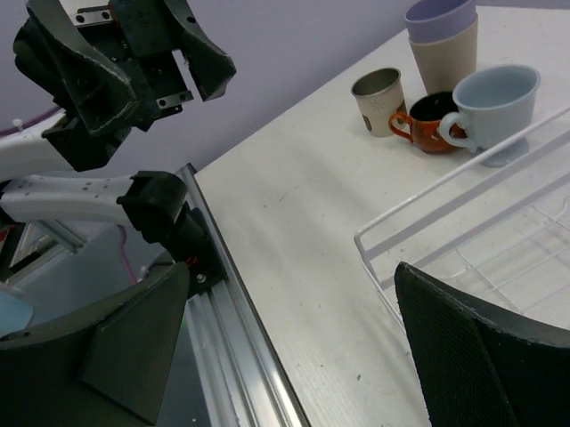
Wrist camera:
**what's the side-to-side gap from the fingers to the light blue-grey cup at (493, 98)**
24.6 cm right

**Am I, at my fingertips, closer than 30 cm to the beige tumbler at (446, 61)? Return a boolean.**
false

**How far ahead, along the approach direction, is the light blue-grey cup at (493, 98) from the gripper fingers?**
30.1 cm

